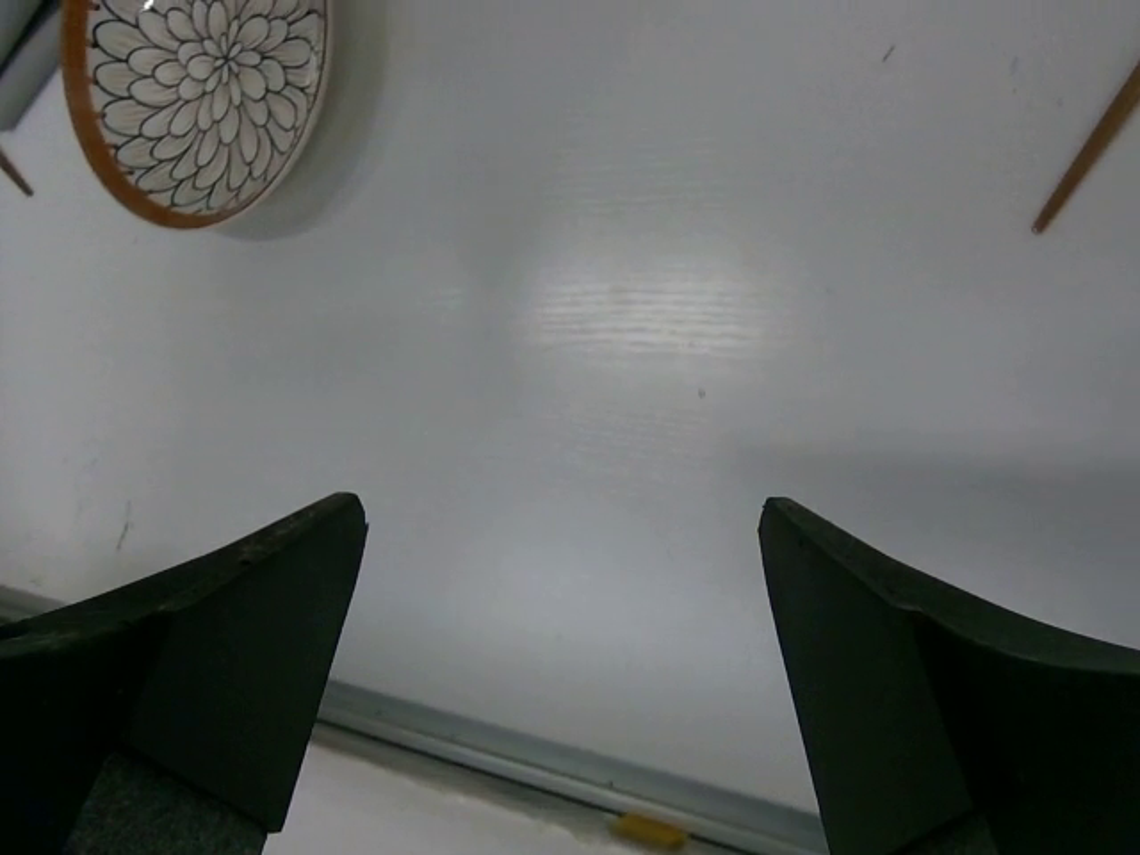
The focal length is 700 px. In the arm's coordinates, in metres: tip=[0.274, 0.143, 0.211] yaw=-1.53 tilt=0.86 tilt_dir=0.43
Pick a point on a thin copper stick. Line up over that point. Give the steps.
Thin copper stick: pixel (1087, 155)
Going straight down, the gripper lands at: (739, 432)
Error right in the picture ≈ 0.128 m
Error up in the picture ≈ 0.111 m
Picture right, in the arm's axes = (cos(yaw), sin(yaw)) = (cos(-1.53), sin(-1.53)) = (0.041, -0.999)
Picture up, in the arm's axes = (-sin(yaw), cos(yaw)) = (0.999, 0.041)
Move = error right × picture right + error up × picture up = 0.128 × (0.041, -0.999) + 0.111 × (0.999, 0.041) = (0.116, -0.123) m
Target = tip + move = (0.274, 0.143) + (0.116, -0.123) = (0.390, 0.020) m
Length of the move = √(0.116² + (-0.123)²) = 0.169 m
Already lined up (within 0.02 m)? 0.169 ≥ 0.02, so no
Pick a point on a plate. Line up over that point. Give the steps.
Plate: pixel (196, 97)
Going straight down, the gripper lands at: (739, 432)
Error right in the picture ≈ -0.329 m
Error up in the picture ≈ 0.190 m
Picture right, in the arm's axes = (cos(yaw), sin(yaw)) = (cos(-1.53), sin(-1.53)) = (0.041, -0.999)
Picture up, in the arm's axes = (-sin(yaw), cos(yaw)) = (0.999, 0.041)
Move = error right × picture right + error up × picture up = -0.329 × (0.041, -0.999) + 0.190 × (0.999, 0.041) = (0.176, 0.336) m
Target = tip + move = (0.274, 0.143) + (0.176, 0.336) = (0.450, 0.479) m
Length of the move = √(0.176² + 0.336²) = 0.379 m
Already lined up (within 0.02 m)? 0.379 ≥ 0.02, so no
